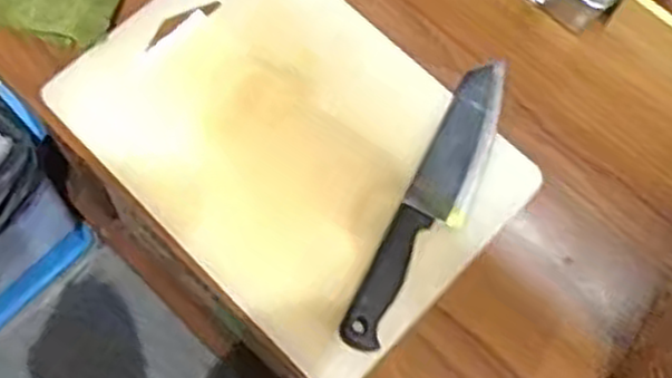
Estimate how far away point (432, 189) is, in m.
0.66
